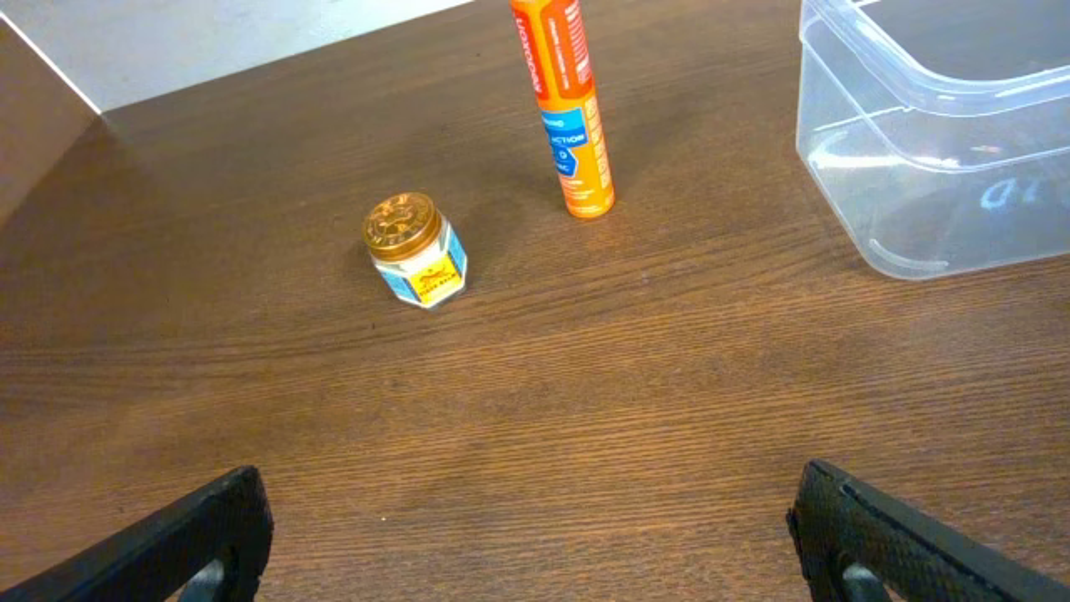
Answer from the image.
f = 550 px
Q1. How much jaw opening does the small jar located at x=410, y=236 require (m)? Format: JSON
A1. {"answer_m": 0.042}

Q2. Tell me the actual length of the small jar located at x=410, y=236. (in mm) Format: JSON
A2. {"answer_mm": 59}

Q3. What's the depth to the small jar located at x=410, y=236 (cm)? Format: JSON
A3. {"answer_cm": 26.2}

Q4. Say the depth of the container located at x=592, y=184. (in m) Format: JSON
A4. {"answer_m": 0.290}

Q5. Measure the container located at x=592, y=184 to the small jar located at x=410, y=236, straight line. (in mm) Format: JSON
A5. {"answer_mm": 100}

